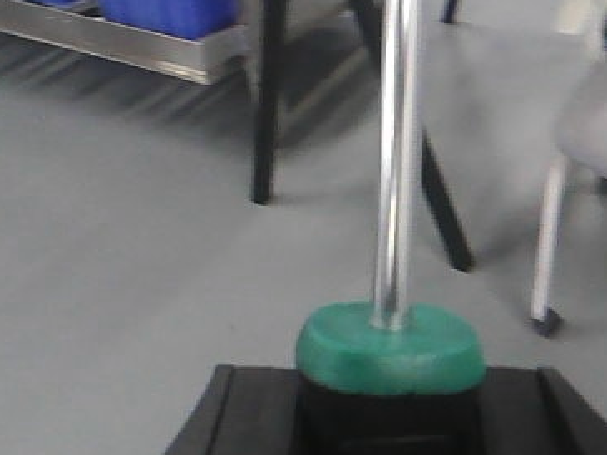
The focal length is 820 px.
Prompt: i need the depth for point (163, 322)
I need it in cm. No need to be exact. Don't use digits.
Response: one hundred seventy-eight centimetres

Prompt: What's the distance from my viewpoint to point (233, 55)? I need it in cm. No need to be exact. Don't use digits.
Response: two hundred three centimetres

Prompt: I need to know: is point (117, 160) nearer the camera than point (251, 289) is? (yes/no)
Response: no

